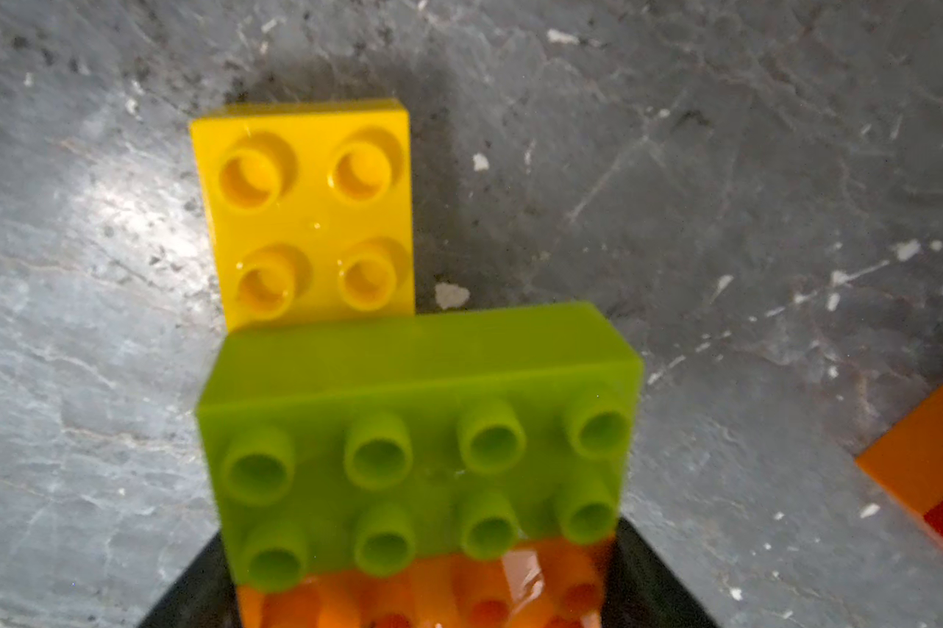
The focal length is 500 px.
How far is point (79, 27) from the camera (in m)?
0.075
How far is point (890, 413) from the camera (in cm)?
13.2
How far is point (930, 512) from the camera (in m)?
0.126
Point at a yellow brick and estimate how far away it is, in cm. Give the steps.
Pixel: (304, 169)
Opposite edges: (207, 220), (411, 201)
Size in pixels = √((411 - 207)² + (220 - 201)²) = 205 px
Real size ≈ 2.9 cm
Distance from the camera = focal length × real size / size in pixels = 500 × 2.9 / 205 = 7.1 cm
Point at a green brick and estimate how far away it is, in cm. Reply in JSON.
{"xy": [402, 438], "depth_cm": 6.7}
